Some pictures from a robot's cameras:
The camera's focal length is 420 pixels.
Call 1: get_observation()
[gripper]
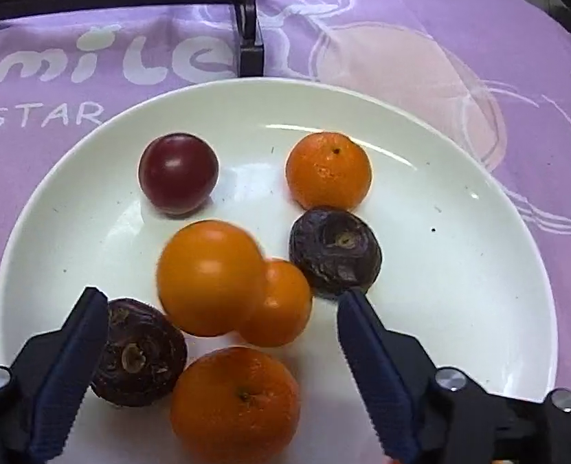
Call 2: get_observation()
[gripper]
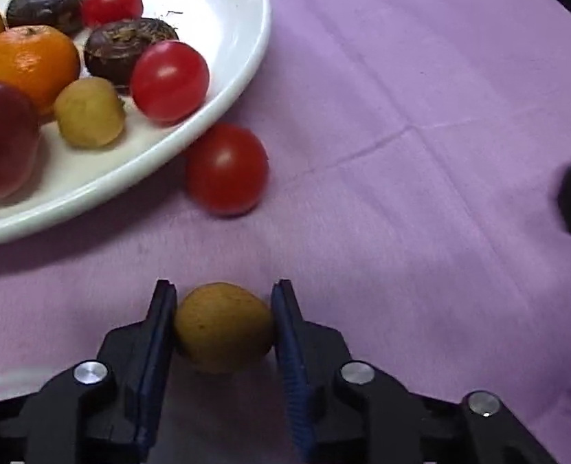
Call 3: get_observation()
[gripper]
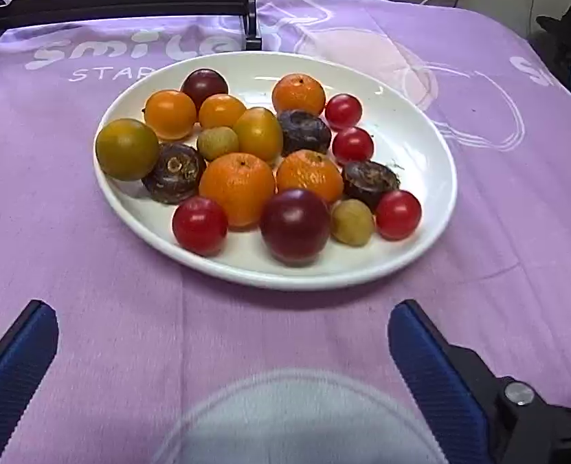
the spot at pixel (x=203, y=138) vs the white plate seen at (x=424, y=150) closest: spot at pixel (x=203, y=138)
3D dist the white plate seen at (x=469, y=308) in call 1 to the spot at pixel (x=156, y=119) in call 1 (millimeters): 197
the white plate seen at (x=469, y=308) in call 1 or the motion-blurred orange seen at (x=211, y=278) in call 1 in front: motion-blurred orange
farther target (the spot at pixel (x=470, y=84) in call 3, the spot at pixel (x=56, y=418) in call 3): spot at pixel (x=470, y=84) in call 3
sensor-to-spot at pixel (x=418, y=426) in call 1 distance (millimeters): 74
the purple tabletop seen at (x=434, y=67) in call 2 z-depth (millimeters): 211
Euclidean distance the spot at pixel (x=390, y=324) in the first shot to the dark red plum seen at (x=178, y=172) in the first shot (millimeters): 124
